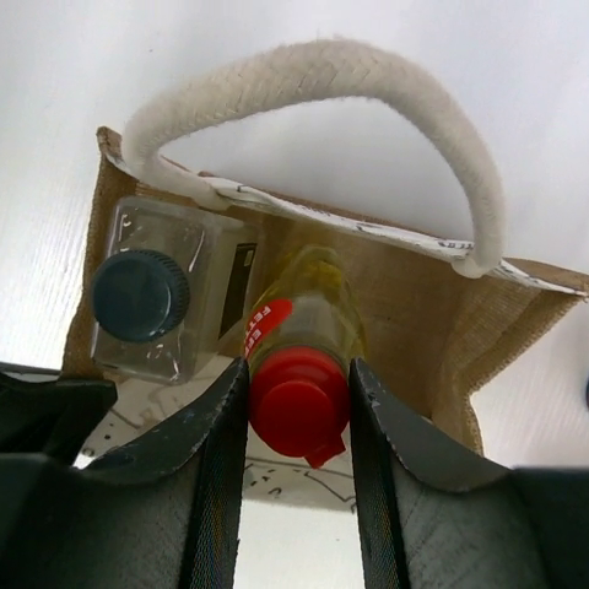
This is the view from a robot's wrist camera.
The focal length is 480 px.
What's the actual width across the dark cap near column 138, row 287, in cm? 3.6 centimetres
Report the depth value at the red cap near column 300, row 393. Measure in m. 0.134 metres
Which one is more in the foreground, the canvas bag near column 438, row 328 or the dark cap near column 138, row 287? The dark cap
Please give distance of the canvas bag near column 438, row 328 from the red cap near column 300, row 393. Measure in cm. 24.0 centimetres
